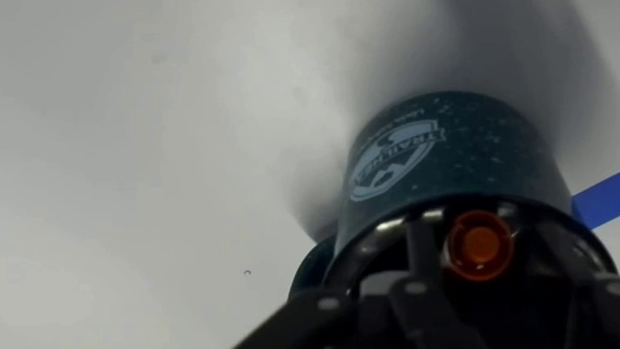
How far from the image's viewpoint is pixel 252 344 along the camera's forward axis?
0.351 ft

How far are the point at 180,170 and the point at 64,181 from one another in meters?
0.06

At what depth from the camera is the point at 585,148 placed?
25.4 centimetres

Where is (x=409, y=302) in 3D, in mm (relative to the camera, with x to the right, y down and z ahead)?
(21, 26, 119)

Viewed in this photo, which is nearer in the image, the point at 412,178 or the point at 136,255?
the point at 412,178

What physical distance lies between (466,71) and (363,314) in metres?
0.15

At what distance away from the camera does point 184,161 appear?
11.11 inches

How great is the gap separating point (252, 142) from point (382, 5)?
8.5cm

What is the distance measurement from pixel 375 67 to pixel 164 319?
190 mm

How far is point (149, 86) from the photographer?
264mm

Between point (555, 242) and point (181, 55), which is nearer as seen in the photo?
point (555, 242)

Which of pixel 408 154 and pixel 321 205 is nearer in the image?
pixel 408 154

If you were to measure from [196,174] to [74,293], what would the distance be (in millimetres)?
109

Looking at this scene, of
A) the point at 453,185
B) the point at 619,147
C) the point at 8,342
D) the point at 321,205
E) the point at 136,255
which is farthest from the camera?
the point at 8,342

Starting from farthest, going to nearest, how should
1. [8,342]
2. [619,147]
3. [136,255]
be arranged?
[8,342]
[136,255]
[619,147]

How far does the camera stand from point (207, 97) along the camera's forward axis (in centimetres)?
26.3

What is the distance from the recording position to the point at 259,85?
0.846 feet

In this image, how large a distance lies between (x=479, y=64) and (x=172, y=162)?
146 millimetres

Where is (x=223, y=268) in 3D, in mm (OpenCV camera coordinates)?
(-45, 50, 315)

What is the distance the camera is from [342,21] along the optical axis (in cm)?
23.9

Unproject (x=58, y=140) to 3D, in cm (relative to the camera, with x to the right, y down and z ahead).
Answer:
(-11.3, -1.5, 28.3)

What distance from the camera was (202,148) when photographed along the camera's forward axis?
0.28 meters

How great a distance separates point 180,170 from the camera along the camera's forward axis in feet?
0.93
